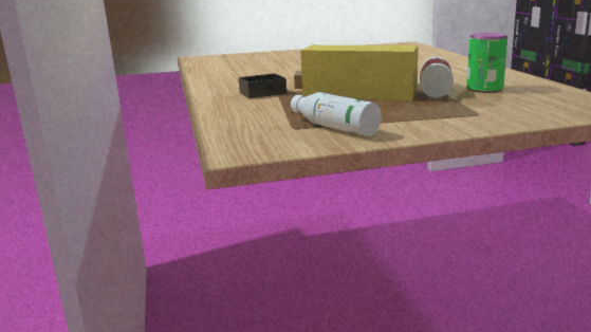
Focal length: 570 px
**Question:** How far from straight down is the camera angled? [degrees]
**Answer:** 70 deg

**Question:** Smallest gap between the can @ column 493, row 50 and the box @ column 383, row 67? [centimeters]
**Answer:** 11 cm

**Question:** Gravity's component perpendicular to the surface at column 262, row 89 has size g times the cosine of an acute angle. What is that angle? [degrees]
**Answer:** 90 deg

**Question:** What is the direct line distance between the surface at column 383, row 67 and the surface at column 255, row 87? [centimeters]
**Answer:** 26 cm

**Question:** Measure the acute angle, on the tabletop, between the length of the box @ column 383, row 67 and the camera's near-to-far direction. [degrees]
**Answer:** 71 deg

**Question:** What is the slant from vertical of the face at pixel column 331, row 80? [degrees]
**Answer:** 0 deg

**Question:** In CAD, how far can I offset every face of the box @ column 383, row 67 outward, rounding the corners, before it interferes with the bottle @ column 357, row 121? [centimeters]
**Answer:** 14 cm

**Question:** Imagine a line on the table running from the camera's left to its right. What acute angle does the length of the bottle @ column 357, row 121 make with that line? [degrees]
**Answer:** 48 deg

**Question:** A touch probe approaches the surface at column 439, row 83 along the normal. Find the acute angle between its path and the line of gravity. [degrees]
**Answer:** 90 deg

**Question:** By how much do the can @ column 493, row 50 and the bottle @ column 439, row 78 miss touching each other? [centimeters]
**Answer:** 3 cm

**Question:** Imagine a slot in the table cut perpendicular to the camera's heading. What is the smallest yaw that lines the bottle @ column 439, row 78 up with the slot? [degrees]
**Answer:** 78 deg

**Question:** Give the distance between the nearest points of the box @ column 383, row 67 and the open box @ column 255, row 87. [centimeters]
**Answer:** 4 cm

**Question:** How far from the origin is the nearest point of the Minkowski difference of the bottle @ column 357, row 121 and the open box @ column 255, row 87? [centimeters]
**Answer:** 19 cm

